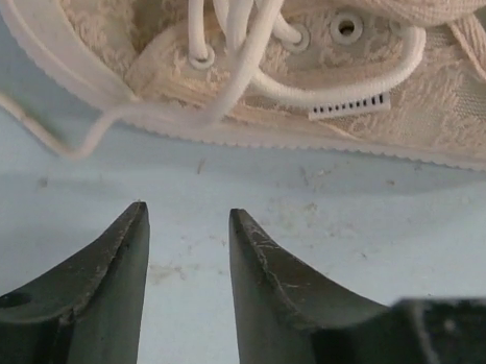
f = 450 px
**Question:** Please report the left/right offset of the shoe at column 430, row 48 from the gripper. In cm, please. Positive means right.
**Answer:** +7

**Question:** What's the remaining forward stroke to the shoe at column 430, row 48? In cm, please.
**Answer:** 2

